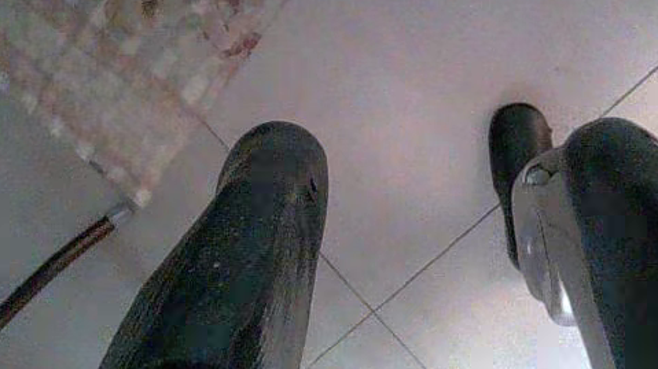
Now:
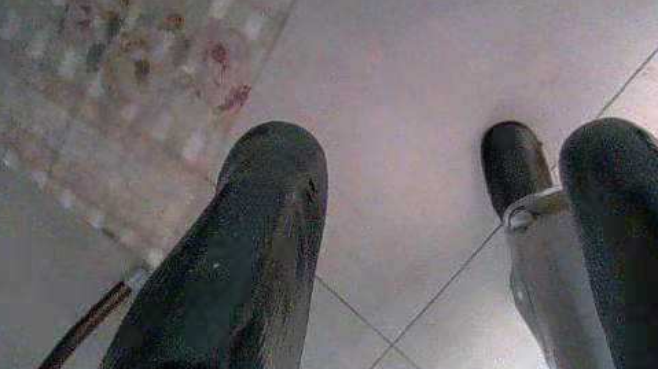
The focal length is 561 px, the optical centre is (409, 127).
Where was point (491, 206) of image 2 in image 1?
[492, 185]
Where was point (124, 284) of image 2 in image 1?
[108, 220]
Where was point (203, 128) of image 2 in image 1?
[207, 71]
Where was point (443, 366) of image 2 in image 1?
[420, 337]
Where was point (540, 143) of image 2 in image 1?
[549, 129]
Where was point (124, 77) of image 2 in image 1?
[129, 9]
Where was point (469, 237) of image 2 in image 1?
[464, 214]
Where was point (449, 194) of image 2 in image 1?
[450, 168]
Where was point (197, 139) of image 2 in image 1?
[199, 81]
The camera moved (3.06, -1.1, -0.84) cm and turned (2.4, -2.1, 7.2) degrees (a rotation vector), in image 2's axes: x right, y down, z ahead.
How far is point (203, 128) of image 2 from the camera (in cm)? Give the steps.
Match in image 1: (207, 71)
Lens distortion: small
Without the rotation = (207, 71) rotated by (-2.4, 2.1, -7.2) degrees = (226, 119)
Parallax in x = 226 - 203 = 23 px
Pixels from centre = 226 - 409 = -183 px
Depth = (focal length · move right - pixels from centre · move ahead) / parallax = (561 · 3.06 - (-183) · (-0.84)) / 23 = (1716.66 - 153.72) / 23 = 1562.94 / 23 = 68.0 cm
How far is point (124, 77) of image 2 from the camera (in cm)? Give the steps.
Match in image 1: (129, 9)
Lens distortion: small
Without the rotation = (129, 9) rotated by (-2.4, 2.1, -7.2) degrees = (145, 69)
Parallax in x = 145 - 124 = 21 px
Pixels from centre = 145 - 409 = -264 px
Depth = (focal length · move right - pixels from centre · move ahead) / parallax = (561 · 3.06 - (-264) · (-0.84)) / 21 = (1716.66 - 221.76) / 21 = 1494.9 / 21 = 71.2 cm
